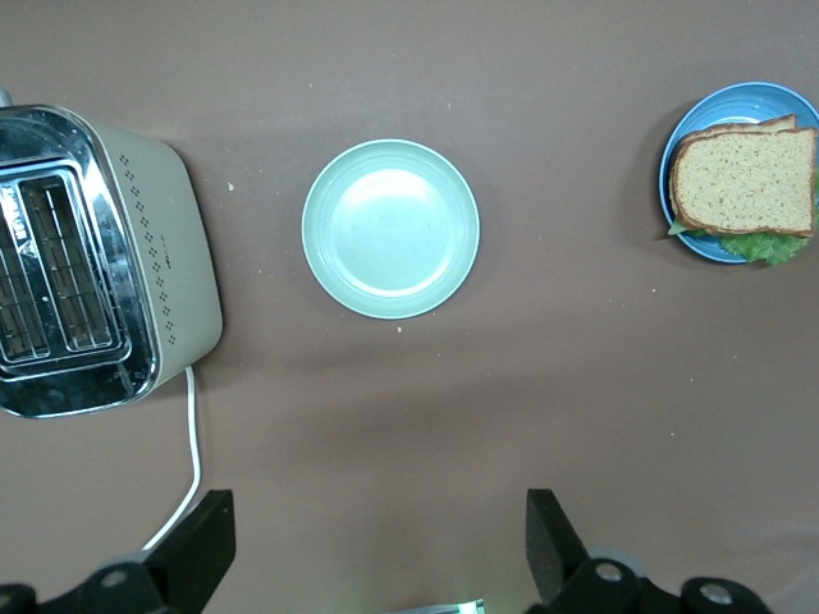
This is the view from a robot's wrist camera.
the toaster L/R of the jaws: left
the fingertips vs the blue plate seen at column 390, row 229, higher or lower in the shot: lower
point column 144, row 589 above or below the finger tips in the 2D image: below
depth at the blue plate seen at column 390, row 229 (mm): 572
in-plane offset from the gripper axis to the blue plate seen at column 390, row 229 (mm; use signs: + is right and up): -16, 121
